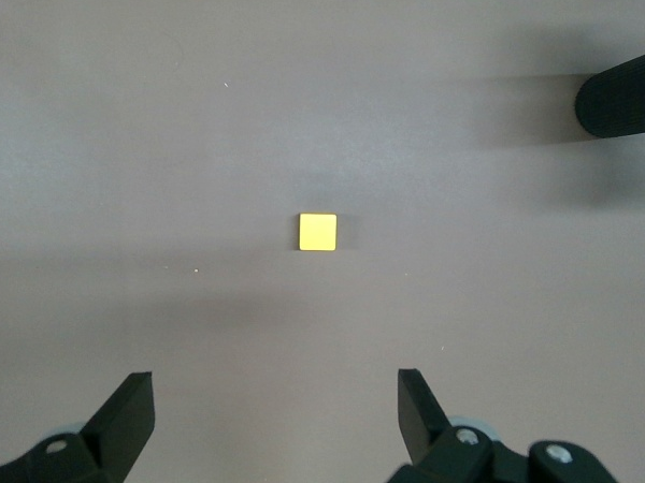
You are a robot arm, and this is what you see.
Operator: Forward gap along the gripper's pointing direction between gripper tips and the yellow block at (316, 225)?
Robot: 407 mm from the fingertips.
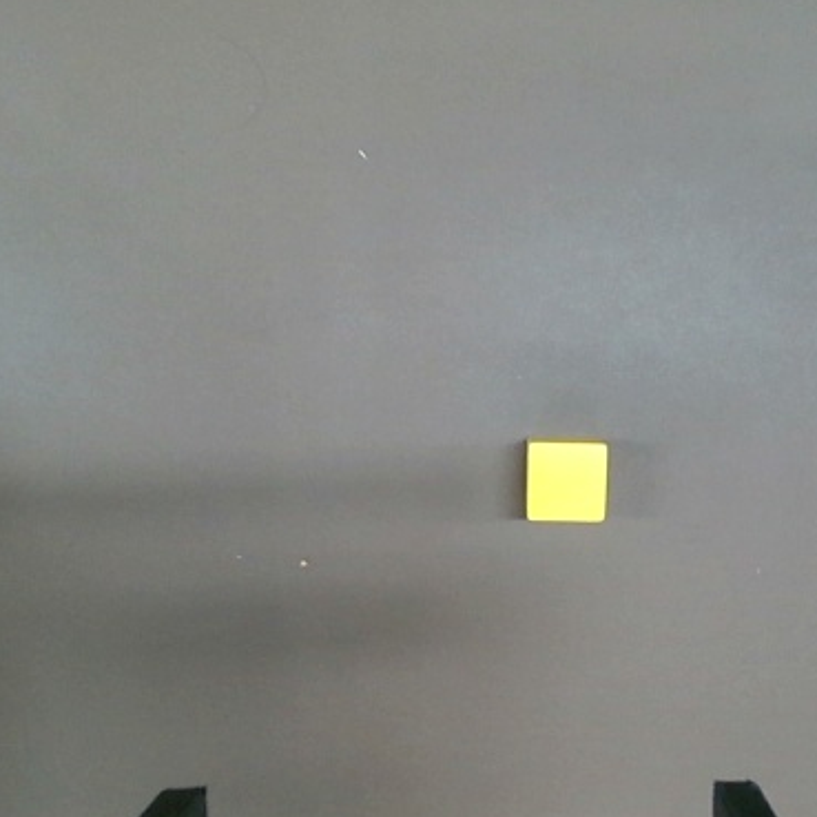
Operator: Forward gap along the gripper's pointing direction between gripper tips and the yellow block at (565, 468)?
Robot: 372 mm from the fingertips.
